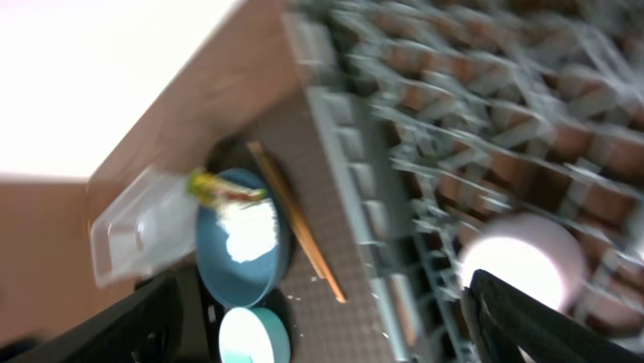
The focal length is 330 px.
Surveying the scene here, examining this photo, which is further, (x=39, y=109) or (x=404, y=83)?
(x=39, y=109)

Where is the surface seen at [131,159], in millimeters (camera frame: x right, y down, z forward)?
(-495, -58, 843)

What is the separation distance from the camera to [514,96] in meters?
0.293

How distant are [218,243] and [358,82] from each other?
0.347 m

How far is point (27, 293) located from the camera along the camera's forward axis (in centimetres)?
87.4

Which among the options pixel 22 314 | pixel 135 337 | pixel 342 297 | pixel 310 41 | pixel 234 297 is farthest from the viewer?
pixel 22 314

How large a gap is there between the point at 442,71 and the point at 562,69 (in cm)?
10.3

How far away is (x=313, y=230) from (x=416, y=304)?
0.185m

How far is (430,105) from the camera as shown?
1.122ft

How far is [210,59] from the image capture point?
0.626 meters

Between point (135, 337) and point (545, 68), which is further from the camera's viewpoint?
point (545, 68)

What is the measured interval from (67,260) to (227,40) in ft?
2.770

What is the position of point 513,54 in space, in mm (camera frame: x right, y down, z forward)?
(173, -115, 294)

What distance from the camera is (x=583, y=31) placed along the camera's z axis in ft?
0.847

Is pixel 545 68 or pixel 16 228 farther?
pixel 16 228

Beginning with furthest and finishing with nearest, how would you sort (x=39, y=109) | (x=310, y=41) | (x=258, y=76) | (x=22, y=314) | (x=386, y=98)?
1. (x=22, y=314)
2. (x=39, y=109)
3. (x=258, y=76)
4. (x=386, y=98)
5. (x=310, y=41)

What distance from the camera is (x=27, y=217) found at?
917 millimetres

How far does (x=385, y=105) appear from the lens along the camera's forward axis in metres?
0.371

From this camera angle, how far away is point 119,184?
88.9 centimetres

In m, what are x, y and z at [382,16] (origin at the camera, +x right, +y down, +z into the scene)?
(0.070, -0.192, 0.382)

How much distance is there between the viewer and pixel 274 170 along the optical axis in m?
0.493

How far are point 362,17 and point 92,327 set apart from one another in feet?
1.370

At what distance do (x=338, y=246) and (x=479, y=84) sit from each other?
0.791ft
